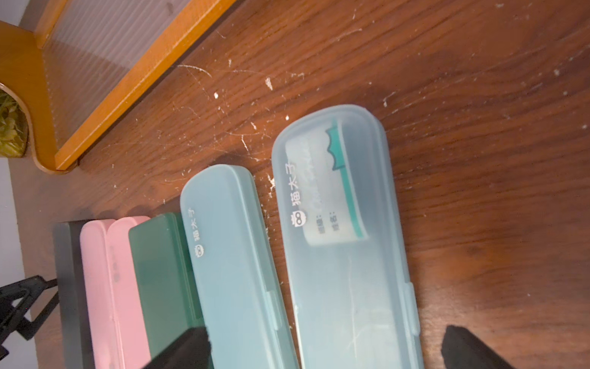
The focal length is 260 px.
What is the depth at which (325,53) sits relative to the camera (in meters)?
0.17

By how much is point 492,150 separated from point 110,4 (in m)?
0.40

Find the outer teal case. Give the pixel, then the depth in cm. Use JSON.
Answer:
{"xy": [350, 264], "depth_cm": 14.3}

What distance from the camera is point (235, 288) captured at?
19.3 centimetres

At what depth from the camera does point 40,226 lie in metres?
0.51

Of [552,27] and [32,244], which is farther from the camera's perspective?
[32,244]

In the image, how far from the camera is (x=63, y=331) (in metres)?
0.37

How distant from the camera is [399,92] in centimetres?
14.3

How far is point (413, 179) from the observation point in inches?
5.47

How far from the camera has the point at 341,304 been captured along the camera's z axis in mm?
147

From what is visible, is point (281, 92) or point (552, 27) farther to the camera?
point (281, 92)

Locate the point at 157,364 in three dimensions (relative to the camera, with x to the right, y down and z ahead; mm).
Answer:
(-43, 53, 82)

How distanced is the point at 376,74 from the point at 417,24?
0.03m

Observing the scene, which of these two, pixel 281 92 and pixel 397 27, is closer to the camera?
pixel 397 27

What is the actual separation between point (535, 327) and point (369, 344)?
0.259ft

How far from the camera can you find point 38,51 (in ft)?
1.36

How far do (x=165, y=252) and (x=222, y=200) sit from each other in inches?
3.24

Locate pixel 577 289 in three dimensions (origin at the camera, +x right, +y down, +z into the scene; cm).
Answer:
(12.3, 4.3, 9.9)
